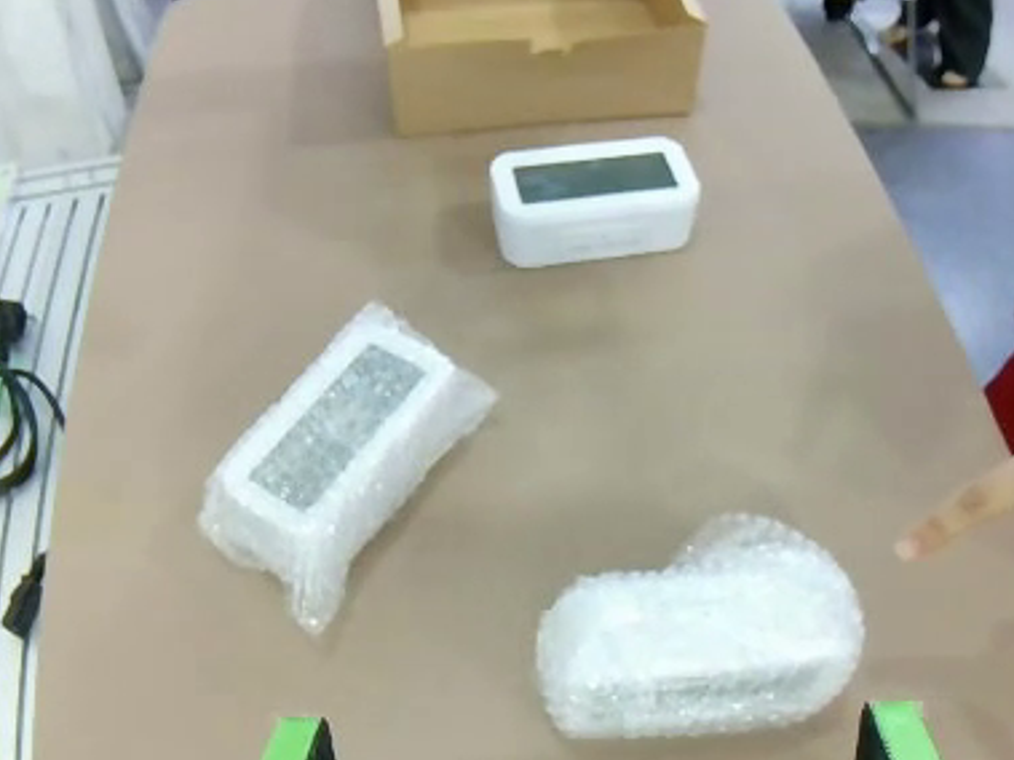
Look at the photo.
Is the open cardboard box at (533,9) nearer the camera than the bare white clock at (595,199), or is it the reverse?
The bare white clock
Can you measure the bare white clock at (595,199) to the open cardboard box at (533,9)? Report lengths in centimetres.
~31.6 centimetres
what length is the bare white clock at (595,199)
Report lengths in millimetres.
~139 millimetres
